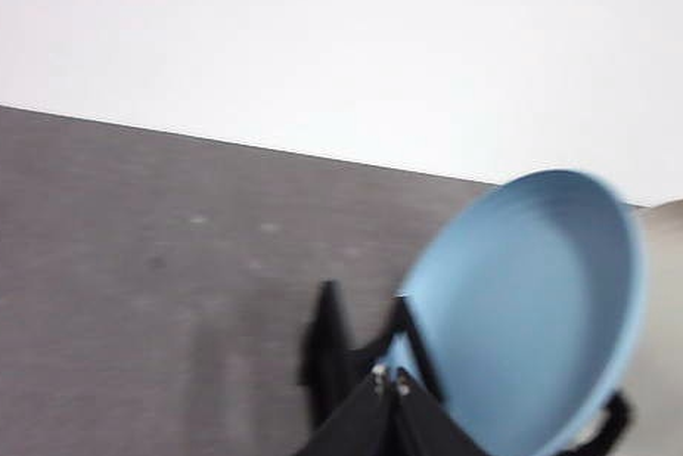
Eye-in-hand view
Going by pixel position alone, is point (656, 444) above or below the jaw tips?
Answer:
Below
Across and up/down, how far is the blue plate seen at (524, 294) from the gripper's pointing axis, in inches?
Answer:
Right: 3.4in, down: 4.0in
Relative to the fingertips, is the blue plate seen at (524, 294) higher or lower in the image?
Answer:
Higher
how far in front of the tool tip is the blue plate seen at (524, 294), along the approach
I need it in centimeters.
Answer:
27.8cm
